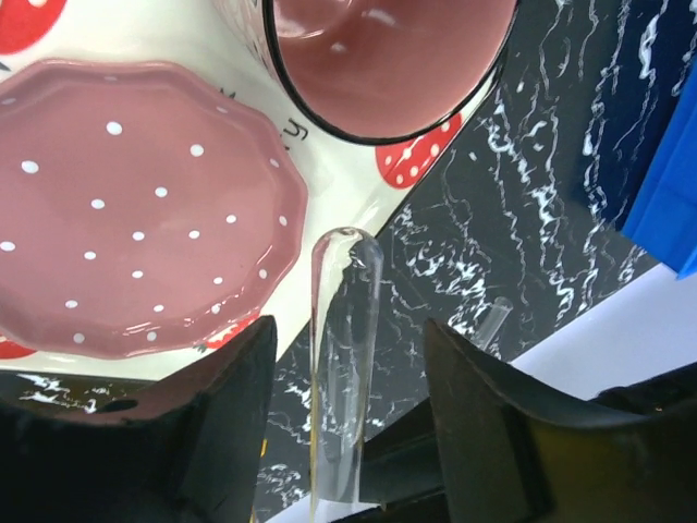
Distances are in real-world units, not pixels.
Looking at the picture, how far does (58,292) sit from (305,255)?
0.527 ft

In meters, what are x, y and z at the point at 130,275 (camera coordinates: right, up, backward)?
(-0.140, -0.006, -0.267)

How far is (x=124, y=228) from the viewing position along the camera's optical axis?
24.6 centimetres

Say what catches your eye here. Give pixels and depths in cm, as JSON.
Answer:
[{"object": "strawberry tray", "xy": [327, 174], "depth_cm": 29.1}, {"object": "pink plate", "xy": [131, 218], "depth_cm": 24.4}, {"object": "cup", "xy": [381, 55], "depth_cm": 17.3}]

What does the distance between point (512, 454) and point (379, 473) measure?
0.118 m

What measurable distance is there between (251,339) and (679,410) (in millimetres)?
96

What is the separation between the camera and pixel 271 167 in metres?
0.255

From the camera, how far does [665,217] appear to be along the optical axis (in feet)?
1.484

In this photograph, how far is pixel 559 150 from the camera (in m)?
0.379

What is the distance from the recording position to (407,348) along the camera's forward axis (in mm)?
495

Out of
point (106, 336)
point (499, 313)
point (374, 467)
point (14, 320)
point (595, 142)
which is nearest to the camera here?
point (374, 467)

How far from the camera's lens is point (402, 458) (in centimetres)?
16.7

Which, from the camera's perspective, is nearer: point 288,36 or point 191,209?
point 288,36

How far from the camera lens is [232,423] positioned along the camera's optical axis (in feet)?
0.314

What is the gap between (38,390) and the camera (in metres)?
0.313

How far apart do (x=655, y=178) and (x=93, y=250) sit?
0.520 metres

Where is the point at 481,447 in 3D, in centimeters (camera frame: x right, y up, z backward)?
(2.4, -3.4, -8.0)

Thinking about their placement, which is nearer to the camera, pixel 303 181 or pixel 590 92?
pixel 303 181
